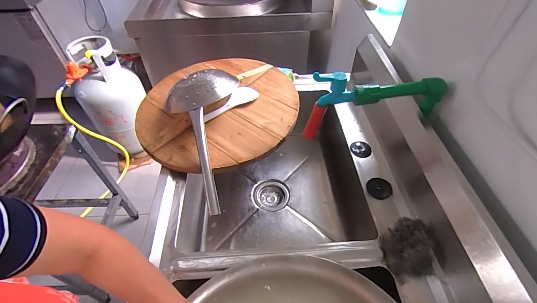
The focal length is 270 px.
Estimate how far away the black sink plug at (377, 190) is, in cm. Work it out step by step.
Endpoints: (366, 188), (392, 188)
True size ≈ 6.1 cm
Size in the image = 392 − 366 = 26 px
Depth = focal length × true size / size in the image = 270 × 6.1 / 26 = 63.3 cm
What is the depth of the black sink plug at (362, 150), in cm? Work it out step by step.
Endpoints: (349, 149), (371, 149)
True size ≈ 5.6 cm
Size in the image = 371 − 349 = 22 px
Depth = focal length × true size / size in the image = 270 × 5.6 / 22 = 68.7 cm
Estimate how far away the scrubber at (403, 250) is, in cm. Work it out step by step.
Endpoints: (403, 216), (403, 284)
True size ≈ 12.5 cm
Size in the image = 284 − 216 = 68 px
Depth = focal length × true size / size in the image = 270 × 12.5 / 68 = 49.6 cm
